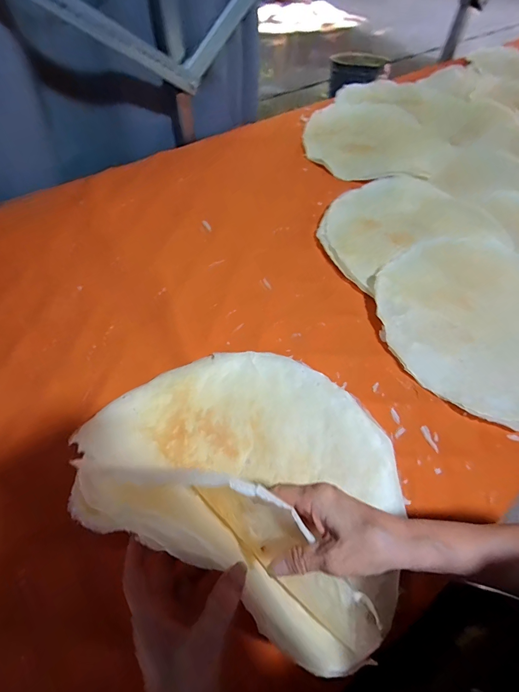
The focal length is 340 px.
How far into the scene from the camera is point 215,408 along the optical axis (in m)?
0.48

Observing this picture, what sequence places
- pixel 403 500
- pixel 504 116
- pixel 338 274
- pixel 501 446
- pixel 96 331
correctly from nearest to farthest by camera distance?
pixel 403 500
pixel 501 446
pixel 96 331
pixel 338 274
pixel 504 116

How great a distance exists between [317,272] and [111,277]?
15.06 inches

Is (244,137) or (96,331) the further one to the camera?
(244,137)

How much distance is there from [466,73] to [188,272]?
127.5 cm

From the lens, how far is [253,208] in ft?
2.53

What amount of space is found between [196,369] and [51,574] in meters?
0.29

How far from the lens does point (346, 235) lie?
2.366 ft

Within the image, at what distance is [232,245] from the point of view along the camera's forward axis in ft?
2.29

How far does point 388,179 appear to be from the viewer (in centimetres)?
80.1

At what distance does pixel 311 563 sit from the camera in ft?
0.85

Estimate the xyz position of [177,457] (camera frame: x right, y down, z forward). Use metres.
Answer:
(-0.105, 0.142, 0.439)

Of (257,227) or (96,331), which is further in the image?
(257,227)

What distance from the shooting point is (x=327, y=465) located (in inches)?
17.21

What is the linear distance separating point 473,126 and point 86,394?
1250mm

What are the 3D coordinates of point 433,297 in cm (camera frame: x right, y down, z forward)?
(30.4, -8.5, 60.0)

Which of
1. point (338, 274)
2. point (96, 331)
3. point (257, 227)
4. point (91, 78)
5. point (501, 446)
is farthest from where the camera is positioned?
point (91, 78)

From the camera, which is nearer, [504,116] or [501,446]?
[501,446]

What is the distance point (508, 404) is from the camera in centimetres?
50.2

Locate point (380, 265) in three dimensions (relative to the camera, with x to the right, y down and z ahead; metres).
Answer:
(0.233, -0.156, 0.662)

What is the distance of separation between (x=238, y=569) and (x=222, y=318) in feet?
1.31

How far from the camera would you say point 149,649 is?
230mm

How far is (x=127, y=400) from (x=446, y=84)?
1.53 meters
